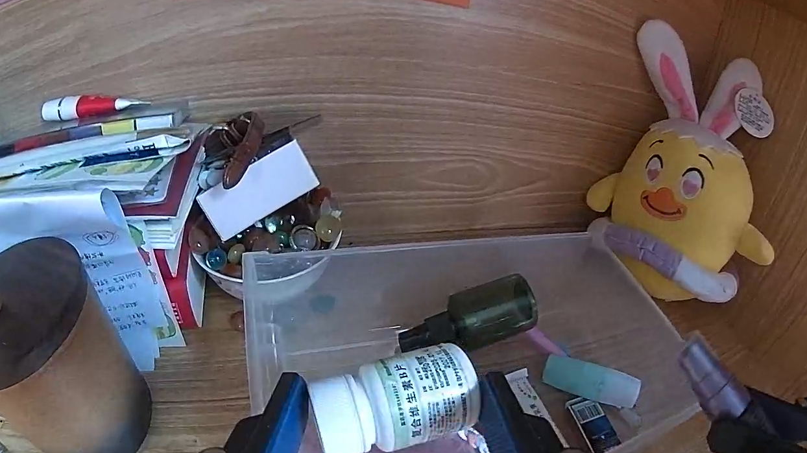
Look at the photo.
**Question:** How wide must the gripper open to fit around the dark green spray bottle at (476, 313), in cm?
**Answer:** 4.0 centimeters

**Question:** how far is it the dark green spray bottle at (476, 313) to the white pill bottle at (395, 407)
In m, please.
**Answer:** 0.156 meters

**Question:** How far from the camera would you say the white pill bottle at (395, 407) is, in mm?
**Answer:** 109 millimeters

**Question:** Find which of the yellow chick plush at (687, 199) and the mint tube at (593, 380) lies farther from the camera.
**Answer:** the yellow chick plush

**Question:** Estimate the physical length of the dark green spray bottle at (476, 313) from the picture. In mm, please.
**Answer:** 98 millimeters

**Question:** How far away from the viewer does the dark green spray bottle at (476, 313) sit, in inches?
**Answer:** 10.1 inches

